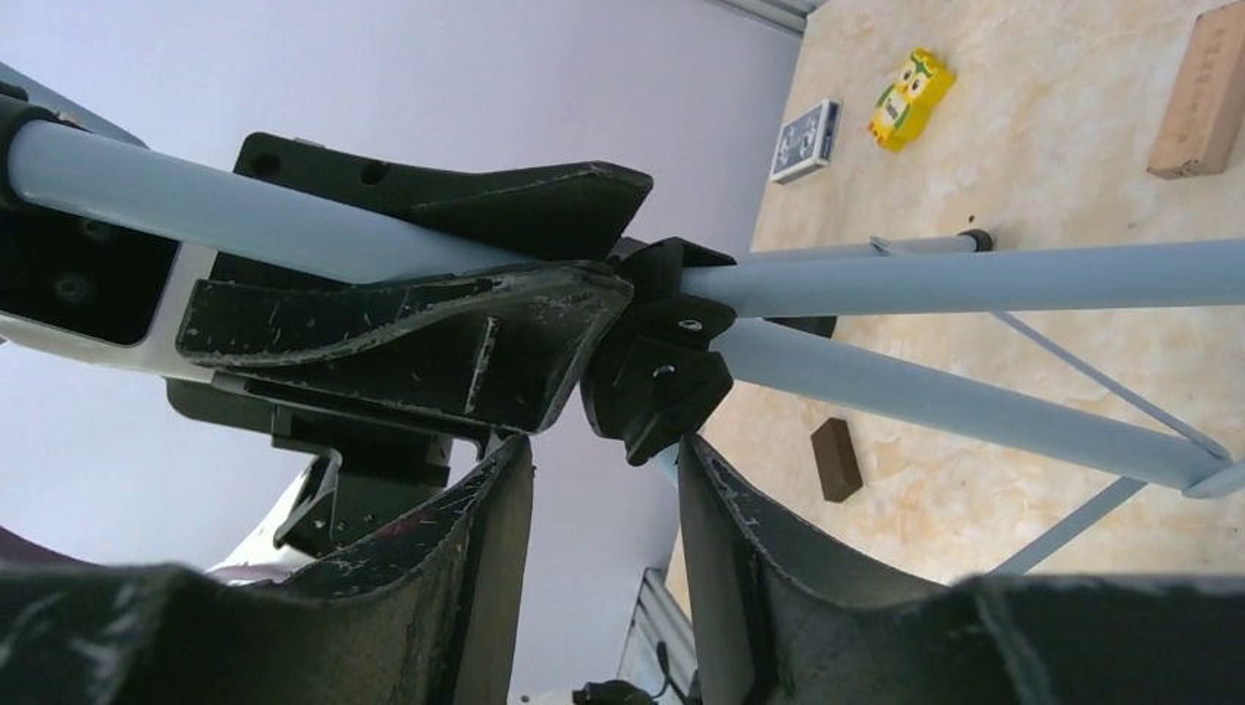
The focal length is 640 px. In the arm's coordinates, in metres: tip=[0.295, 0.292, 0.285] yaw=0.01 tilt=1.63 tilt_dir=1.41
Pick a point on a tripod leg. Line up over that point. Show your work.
Tripod leg: at (780, 359)
Going straight down, the gripper lands at: (645, 454)
Offset right in the picture ≈ 0.013 m
Offset up in the picture ≈ 0.036 m
Picture right, in the arm's axes = (cos(yaw), sin(yaw)) = (cos(0.01), sin(0.01)) = (1.000, 0.010)
Picture up, in the arm's axes = (-sin(yaw), cos(yaw)) = (-0.010, 1.000)
Move = offset right × picture right + offset up × picture up = 0.013 × (1.000, 0.010) + 0.036 × (-0.010, 1.000) = (0.013, 0.036) m
Target = tip + move = (0.295, 0.292) + (0.013, 0.036) = (0.308, 0.328) m
Length of the move = √(0.013² + 0.036²) = 0.038 m
Lined up to begin with (within 0.02 m)? 0.038 ≥ 0.02, so no
